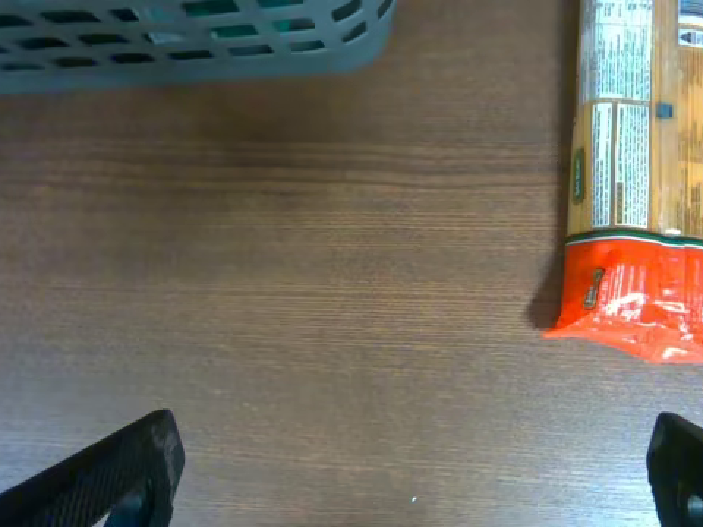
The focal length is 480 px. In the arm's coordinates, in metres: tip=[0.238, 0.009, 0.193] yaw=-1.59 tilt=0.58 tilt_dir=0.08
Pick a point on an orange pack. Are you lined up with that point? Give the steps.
Orange pack: pixel (640, 270)
Spot straight below the gripper: (439, 368)
Error right in the image ≈ 0.110 m
Error up in the image ≈ 0.056 m
Image right, in the arm's axes = (cos(yaw), sin(yaw)) = (cos(-1.59), sin(-1.59)) = (-0.019, -1.000)
Image up, in the arm's axes = (-sin(yaw), cos(yaw)) = (1.000, -0.019)
Move = error right × image right + error up × image up = 0.110 × (-0.019, -1.000) + 0.056 × (1.000, -0.019) = (0.054, -0.111) m
New position = tip + move = (0.238, 0.009) + (0.054, -0.111) = (0.292, -0.102) m
Length of the move = √(0.054² + (-0.111)²) = 0.123 m
Lined up (within 0.02 m)? 0.123 ≥ 0.02, so no
